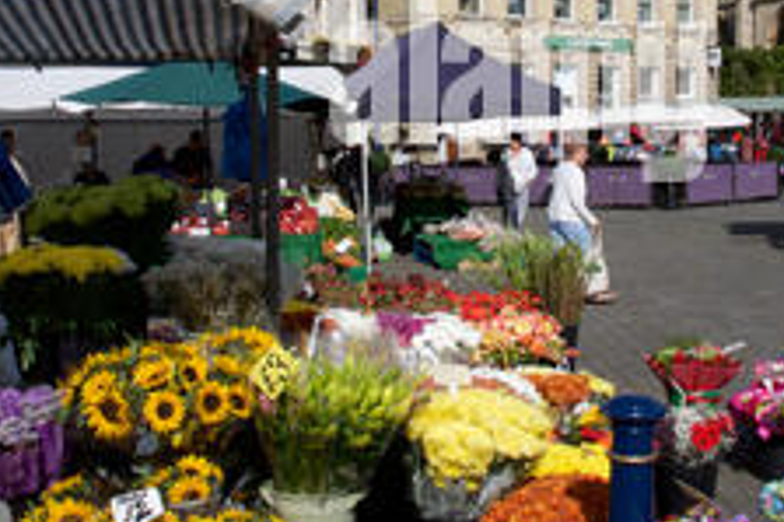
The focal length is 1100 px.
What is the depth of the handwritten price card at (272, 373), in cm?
402.7
